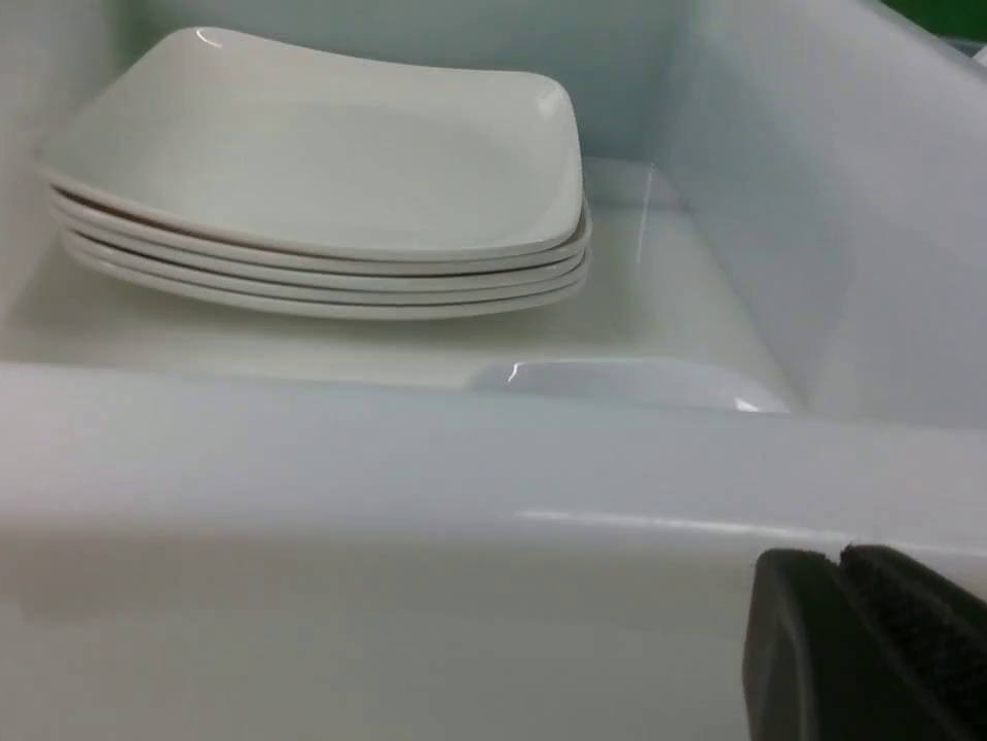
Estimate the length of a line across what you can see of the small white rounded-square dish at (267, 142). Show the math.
Real size ≈ 23.9 cm
Edges: (78, 115), (582, 187)
Apparent size = √((582 − 78)² + (187 − 115)²) = 509 px
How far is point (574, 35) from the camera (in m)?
0.561
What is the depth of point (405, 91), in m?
0.553
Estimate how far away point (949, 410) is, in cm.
31.2
